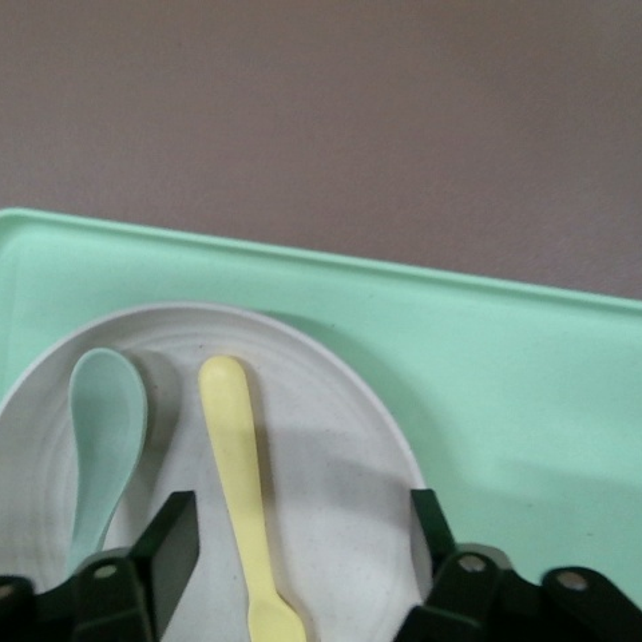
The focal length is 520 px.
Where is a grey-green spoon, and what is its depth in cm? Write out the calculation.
Location: (106, 448)
Edges: (106, 533), (108, 348)
Apparent span = √((108 - 106)² + (533 - 348)²) = 185 px
True span ≈ 7.8 cm
Depth = focal length × true span / apparent span = 520 × 7.8 / 185 = 21.9 cm
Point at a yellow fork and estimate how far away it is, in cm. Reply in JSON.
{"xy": [238, 456], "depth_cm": 22.0}
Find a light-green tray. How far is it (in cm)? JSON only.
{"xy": [549, 388], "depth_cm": 21.1}
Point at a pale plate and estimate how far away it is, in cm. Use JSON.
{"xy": [335, 442], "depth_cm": 22.1}
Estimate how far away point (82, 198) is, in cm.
24.2
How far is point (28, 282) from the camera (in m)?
0.246
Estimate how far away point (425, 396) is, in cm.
21.9
